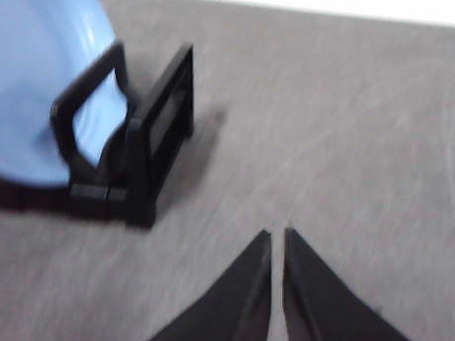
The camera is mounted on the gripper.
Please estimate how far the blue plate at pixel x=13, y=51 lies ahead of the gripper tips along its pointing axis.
The blue plate at pixel x=13, y=51 is 7.8 in ahead.

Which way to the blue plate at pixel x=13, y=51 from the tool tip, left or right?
I'd say left.

